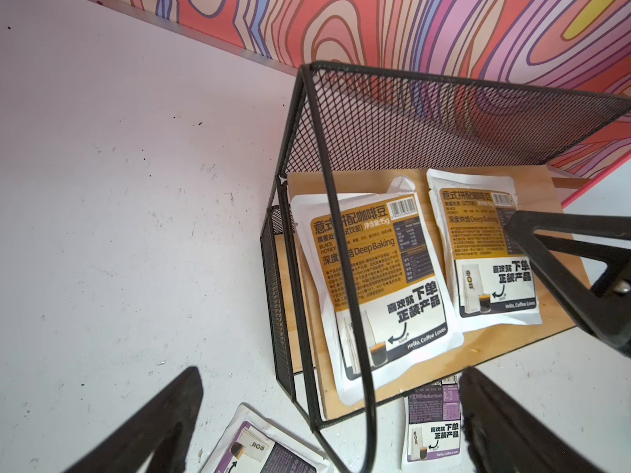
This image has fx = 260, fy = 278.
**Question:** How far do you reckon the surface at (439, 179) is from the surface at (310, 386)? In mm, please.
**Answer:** 165 millimetres

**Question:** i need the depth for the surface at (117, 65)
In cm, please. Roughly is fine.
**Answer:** 34 centimetres

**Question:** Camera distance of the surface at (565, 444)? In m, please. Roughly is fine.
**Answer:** 0.06 metres

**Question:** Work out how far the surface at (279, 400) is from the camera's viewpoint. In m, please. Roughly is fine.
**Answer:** 0.30 metres

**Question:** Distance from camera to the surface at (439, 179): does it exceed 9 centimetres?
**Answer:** Yes

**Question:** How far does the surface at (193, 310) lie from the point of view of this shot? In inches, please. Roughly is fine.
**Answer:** 12 inches

